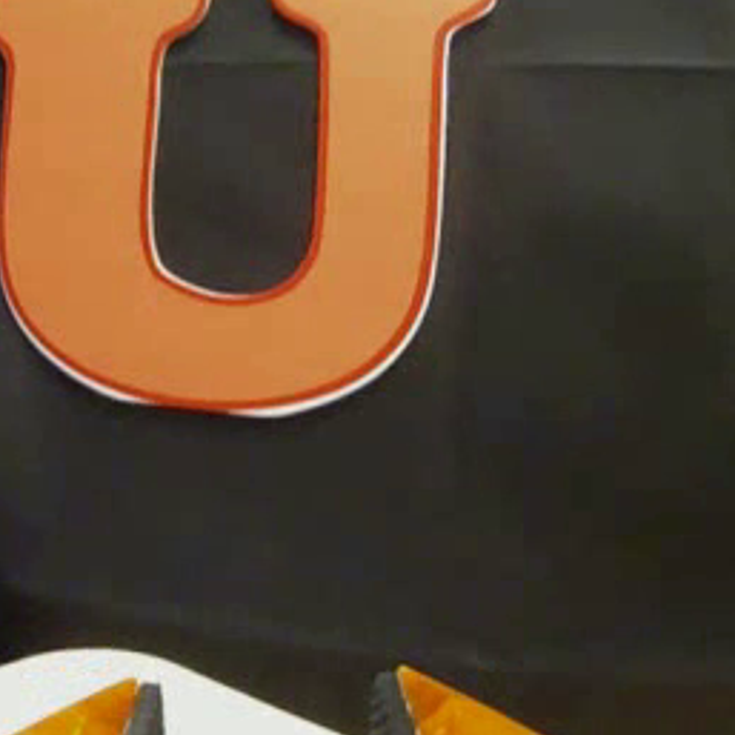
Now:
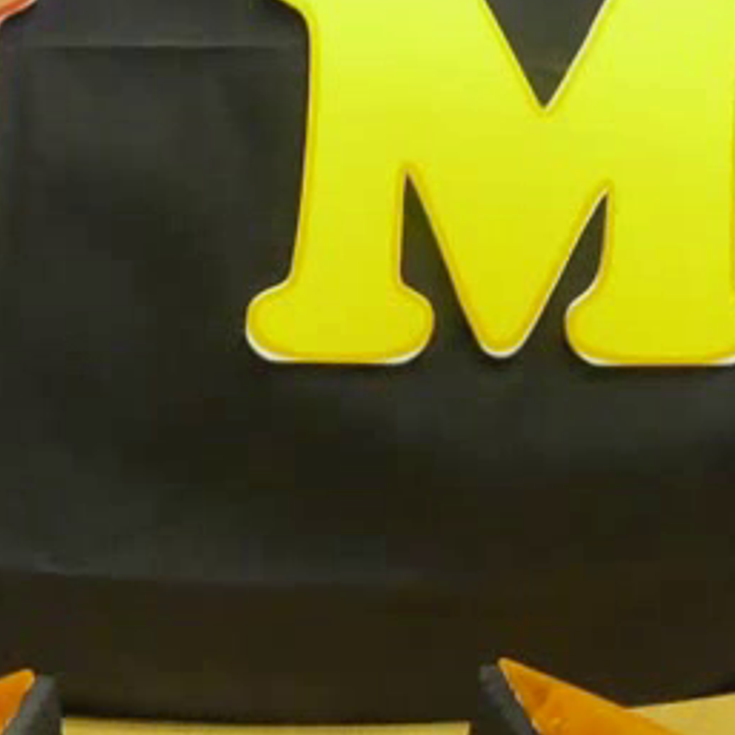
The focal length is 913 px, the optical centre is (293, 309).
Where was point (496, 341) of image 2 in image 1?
out of view
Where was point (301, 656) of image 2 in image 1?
out of view
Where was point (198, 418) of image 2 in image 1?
[679, 501]
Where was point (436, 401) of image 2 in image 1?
out of view
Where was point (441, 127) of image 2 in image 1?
out of view
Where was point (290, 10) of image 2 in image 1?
out of view
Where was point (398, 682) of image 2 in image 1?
out of view
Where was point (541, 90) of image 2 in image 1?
out of view
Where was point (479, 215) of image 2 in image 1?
out of view
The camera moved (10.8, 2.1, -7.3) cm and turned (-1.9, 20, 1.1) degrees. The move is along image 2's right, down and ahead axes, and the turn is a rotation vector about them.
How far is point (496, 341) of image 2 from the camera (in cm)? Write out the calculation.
Match in image 1: out of view, so can't triangulate
Depth by eye: about 56.6 cm
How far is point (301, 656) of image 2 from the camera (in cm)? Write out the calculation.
Match in image 1: out of view, so can't triangulate
Depth by eye: about 61.6 cm
